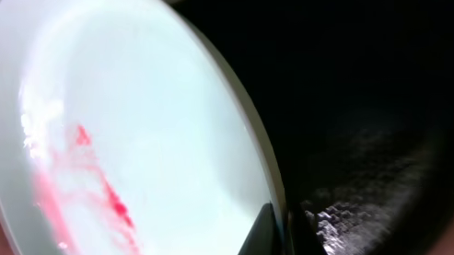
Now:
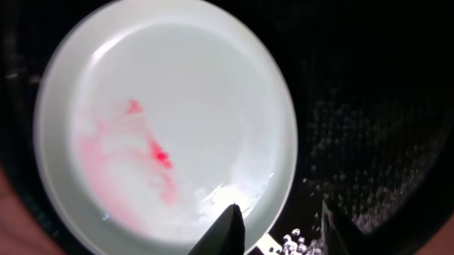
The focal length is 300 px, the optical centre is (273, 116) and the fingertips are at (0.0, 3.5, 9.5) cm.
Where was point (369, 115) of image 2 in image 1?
[352, 124]
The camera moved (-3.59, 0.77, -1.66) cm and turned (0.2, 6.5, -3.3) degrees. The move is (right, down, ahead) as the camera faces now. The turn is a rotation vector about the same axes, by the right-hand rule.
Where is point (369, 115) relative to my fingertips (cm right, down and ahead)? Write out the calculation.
In image 1: (352, 124)
Lens distortion: small
Corrected for the turn = (352, 124) rotated by (-0.2, -6.5, 3.3) degrees = (316, 128)
Shift in x = 316 - 369 = -53 px
Pixels from centre = 316 - 273 = 43 px
Depth = (focal length * move right - pixels from centre * move ahead) / shift = (300 * (-3.59) - 43 * (-1.66)) / (-53) = (-1077 - (-71.38)) / (-53) = -1005.62 / (-53) = 19.0 cm
Right of the camera = (x - centre x) * depth / focal length = (369 - 273) * 19.0 / 300 = 6.1 cm
Down from the camera = (y - centre y) * depth / focal length = (115 - 116) * 19.0 / 300 = -0.1 cm
From the fingertips = (right, down, depth) - fingertips = (6.1, -0.1, 19.0) - (0.0, 3.5, 9.5) = (6.1, -3.6, 9.5) cm
Between the fingers? no
